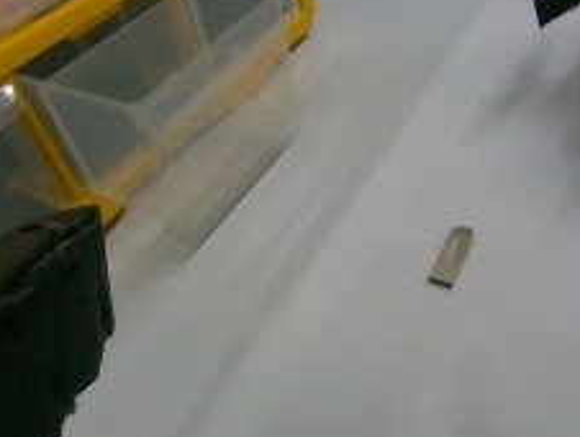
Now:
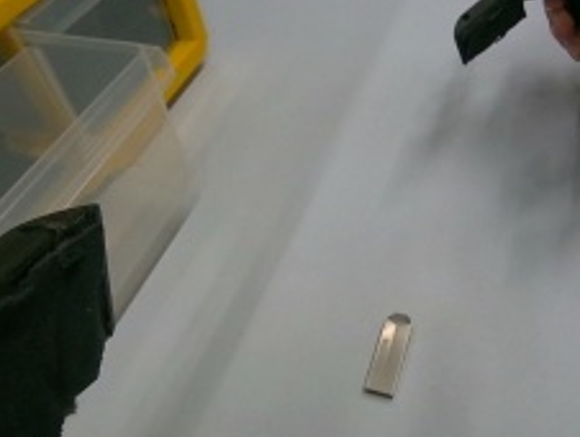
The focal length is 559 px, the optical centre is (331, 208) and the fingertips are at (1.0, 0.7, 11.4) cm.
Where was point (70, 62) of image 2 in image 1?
[213, 3]
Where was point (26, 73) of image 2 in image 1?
[175, 11]
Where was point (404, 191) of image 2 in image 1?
[477, 137]
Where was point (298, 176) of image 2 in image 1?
[386, 121]
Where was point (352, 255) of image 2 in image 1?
[427, 182]
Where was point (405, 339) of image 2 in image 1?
[467, 245]
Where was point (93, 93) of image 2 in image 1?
[226, 27]
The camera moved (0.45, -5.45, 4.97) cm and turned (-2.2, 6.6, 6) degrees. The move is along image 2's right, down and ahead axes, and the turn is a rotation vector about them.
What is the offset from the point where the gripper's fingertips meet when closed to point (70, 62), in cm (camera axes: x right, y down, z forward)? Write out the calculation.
Same point in image 1: (213, 3)
Lens distortion: small
Corrected for the turn = (213, 3) rotated by (2.2, -6.6, -6) degrees = (118, -12)
Parallax in y = -12 - 62 = -74 px
Pixels from centre = -12 - 208 = -220 px
Depth = (focal length * move down - pixels from centre * move ahead) / parallax = (559 * (-5.45) - (-220) * 4.97) / (-74) = (-3046.55 - (-1093.4)) / (-74) = -1953.15 / (-74) = 26.4 cm
Right of the camera = (x - centre x) * depth / focal length = (70 - 331) * 26.4 / 559 = -12.3 cm
Down from the camera = (y - centre y) * depth / focal length = (62 - 208) * 26.4 / 559 = -6.9 cm
Offset = (right, down, depth) - fingertips = (-12.3, -6.9, 26.4) - (1.0, 0.7, 11.4) = (-13.3, -7.6, 15.0) cm
Between the fingers? no
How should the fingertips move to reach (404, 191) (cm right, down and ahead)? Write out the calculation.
Same point in image 1: (477, 137)
Lens distortion: small
Corrected for the turn = (477, 137) rotated by (2.2, -6.6, -6) degrees = (402, 106)
Parallax in y = 106 - 191 = -85 px
Pixels from centre = 106 - 208 = -102 px
Depth = (focal length * move down - pixels from centre * move ahead) / parallax = (559 * (-5.45) - (-102) * 4.97) / (-85) = (-3046.55 - (-506.94)) / (-85) = -2539.61 / (-85) = 29.9 cm
Right of the camera = (x - centre x) * depth / focal length = (404 - 331) * 29.9 / 559 = 3.9 cm
Down from the camera = (y - centre y) * depth / focal length = (191 - 208) * 29.9 / 559 = -0.9 cm
Offset = (right, down, depth) - fingertips = (3.9, -0.9, 29.9) - (1.0, 0.7, 11.4) = (2.9, -1.6, 18.5) cm
Between the fingers? no
